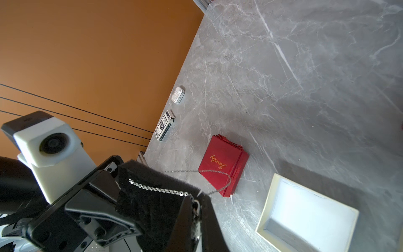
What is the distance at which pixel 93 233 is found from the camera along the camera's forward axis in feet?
0.498

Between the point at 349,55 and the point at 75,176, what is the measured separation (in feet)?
1.321

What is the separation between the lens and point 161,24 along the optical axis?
59.3 cm

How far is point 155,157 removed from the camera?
56.2 cm

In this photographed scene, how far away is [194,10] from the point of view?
2.134ft

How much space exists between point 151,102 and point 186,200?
618mm

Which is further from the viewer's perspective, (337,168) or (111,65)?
(111,65)

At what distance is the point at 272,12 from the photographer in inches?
13.70

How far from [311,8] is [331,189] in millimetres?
309

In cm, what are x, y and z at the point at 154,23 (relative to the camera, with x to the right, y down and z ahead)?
(-17.5, -38.1, 57.7)

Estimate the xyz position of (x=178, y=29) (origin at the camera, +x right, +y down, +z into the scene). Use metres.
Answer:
(-0.084, -0.392, 0.633)

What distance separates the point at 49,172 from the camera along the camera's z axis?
5.33 inches

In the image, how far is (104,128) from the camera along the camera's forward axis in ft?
1.916

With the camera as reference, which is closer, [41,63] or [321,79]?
[321,79]

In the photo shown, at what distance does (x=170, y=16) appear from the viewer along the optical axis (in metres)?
0.605

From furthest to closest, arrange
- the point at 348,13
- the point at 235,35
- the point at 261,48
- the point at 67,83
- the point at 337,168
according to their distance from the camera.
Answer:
the point at 67,83
the point at 235,35
the point at 261,48
the point at 348,13
the point at 337,168

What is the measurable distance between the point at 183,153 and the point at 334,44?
39.9cm
